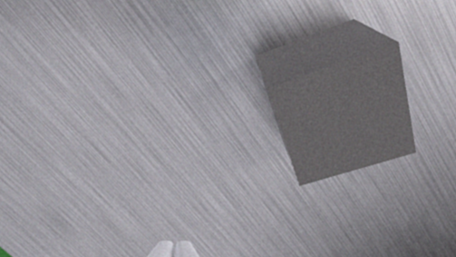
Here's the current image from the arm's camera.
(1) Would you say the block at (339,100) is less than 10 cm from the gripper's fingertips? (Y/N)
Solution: Y
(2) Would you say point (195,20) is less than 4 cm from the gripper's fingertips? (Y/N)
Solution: N
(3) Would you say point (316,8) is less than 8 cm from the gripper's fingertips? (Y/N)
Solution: N
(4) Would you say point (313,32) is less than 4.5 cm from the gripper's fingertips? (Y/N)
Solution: N
